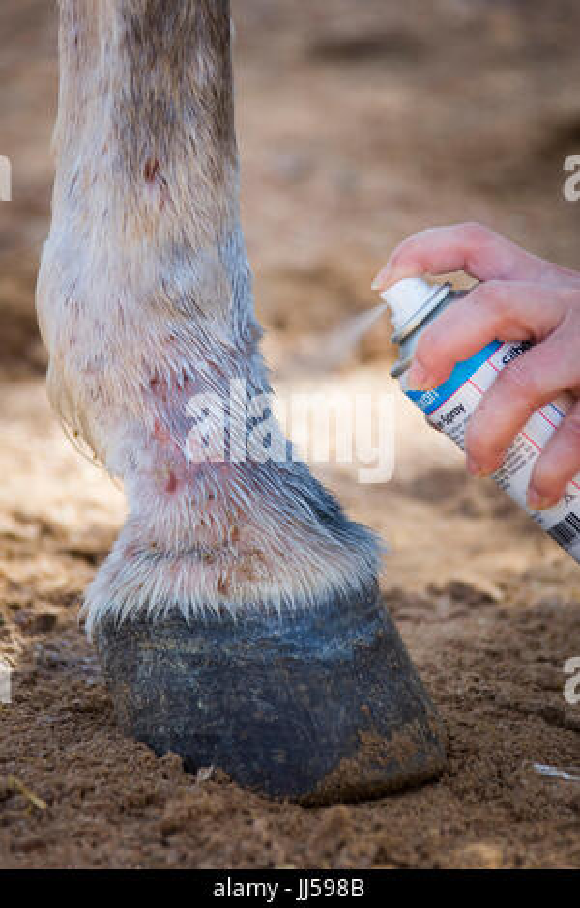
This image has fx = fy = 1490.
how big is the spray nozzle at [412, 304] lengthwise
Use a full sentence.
In real life, the spray nozzle at [412, 304] is about 2.6 centimetres long.
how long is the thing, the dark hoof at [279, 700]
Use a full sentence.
The overall length of the dark hoof at [279, 700] works out to 12.5 centimetres.
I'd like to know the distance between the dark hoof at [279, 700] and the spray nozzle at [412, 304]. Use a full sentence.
The dark hoof at [279, 700] and the spray nozzle at [412, 304] sit about 15.9 centimetres from each other.
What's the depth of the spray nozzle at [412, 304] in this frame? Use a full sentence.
From where the picture was taken, the spray nozzle at [412, 304] is about 57.4 centimetres away.
